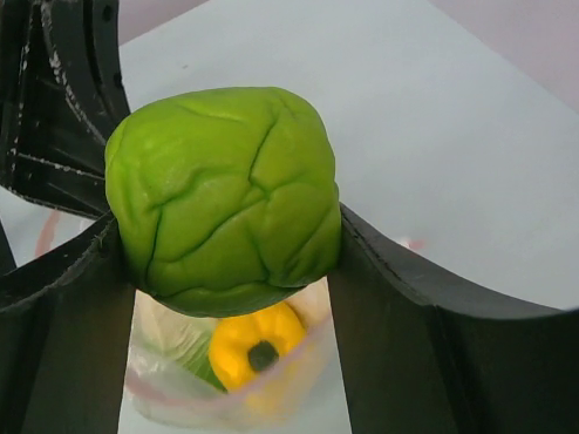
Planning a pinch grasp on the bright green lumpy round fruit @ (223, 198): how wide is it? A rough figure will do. Roughly 6 cm
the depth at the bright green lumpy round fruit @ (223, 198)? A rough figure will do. Roughly 11 cm
